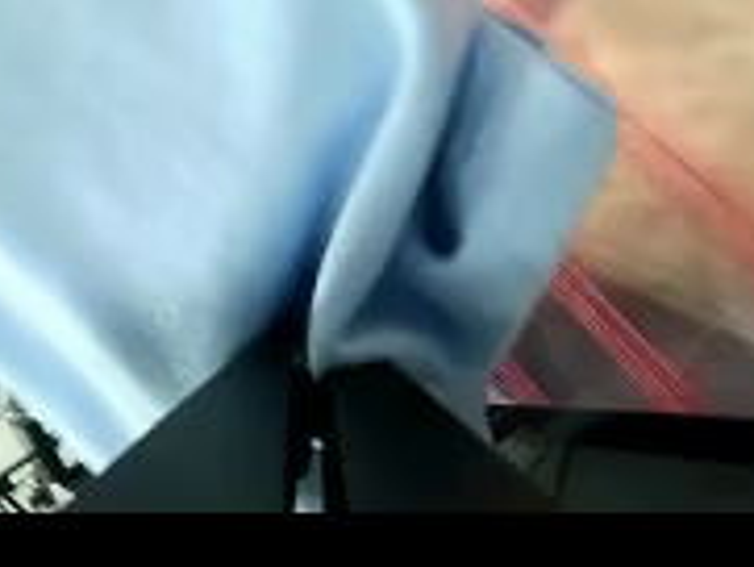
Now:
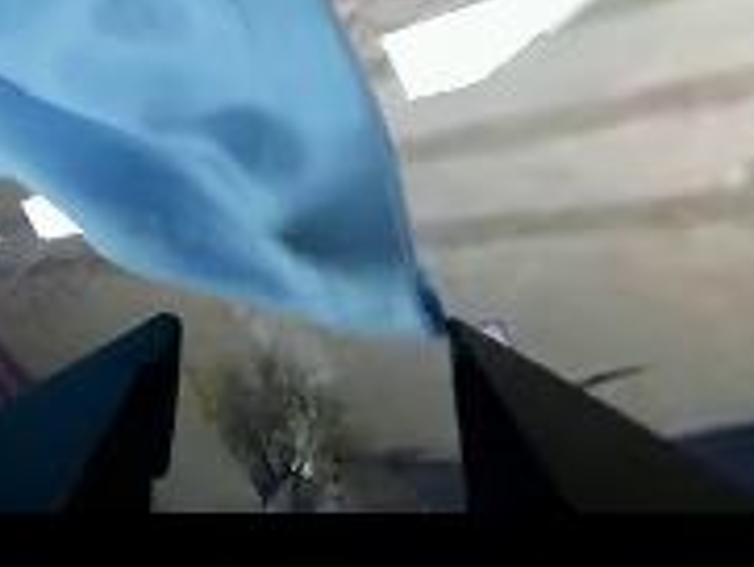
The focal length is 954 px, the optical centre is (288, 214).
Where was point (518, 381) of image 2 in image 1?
on the gripper
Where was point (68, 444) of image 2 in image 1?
on the gripper
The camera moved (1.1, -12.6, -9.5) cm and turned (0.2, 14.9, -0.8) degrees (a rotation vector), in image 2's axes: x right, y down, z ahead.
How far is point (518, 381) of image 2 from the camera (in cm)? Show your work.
In image 1: it moves with the camera, so can't triangulate
Depth ≈ 16.6 cm
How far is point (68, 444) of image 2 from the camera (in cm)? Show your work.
In image 1: it moves with the camera, so can't triangulate
Depth ≈ 15.1 cm
